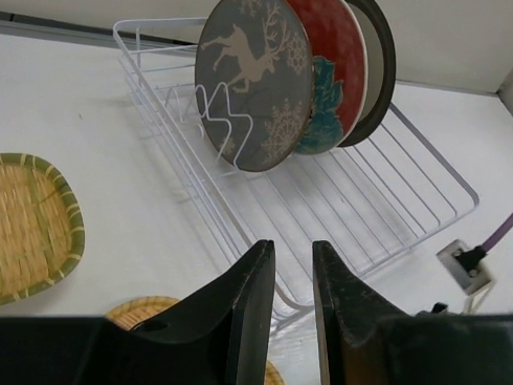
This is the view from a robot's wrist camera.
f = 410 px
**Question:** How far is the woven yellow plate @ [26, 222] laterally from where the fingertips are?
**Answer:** left 272 mm

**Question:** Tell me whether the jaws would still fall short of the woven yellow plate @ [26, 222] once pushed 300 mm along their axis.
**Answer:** no

